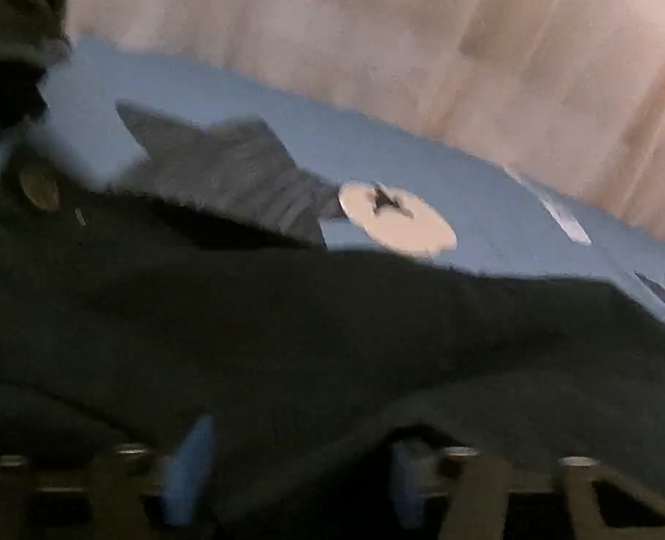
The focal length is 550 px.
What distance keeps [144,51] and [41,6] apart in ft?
1.08

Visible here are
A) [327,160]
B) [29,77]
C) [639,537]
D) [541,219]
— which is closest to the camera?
[639,537]

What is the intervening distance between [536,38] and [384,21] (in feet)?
0.69

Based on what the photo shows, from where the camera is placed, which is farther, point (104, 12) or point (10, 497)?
point (104, 12)

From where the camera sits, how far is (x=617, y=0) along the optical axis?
1.988 feet

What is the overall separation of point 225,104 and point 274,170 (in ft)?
0.41

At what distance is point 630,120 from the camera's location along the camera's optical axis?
0.72 metres

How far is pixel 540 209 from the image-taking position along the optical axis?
629 mm

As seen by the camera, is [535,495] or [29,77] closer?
[535,495]

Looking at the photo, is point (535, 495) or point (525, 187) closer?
point (535, 495)

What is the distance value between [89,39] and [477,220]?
464 millimetres

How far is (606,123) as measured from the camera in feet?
2.38

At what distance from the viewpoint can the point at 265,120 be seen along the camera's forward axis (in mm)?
503

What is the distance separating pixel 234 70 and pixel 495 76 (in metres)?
0.34

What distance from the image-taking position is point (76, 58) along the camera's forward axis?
468mm

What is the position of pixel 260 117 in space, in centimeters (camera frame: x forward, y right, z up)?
(50.2, -6.8, 14.7)

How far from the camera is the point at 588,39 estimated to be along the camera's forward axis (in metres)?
0.64

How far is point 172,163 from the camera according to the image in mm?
370

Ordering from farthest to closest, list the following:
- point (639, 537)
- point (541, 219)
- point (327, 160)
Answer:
point (541, 219), point (327, 160), point (639, 537)

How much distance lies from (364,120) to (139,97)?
0.28 m

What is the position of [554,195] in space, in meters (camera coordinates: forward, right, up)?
(0.713, 0.312, 0.105)

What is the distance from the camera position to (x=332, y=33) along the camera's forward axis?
0.60 meters

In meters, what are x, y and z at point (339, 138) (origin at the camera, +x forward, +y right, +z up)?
(0.535, 0.007, 0.132)
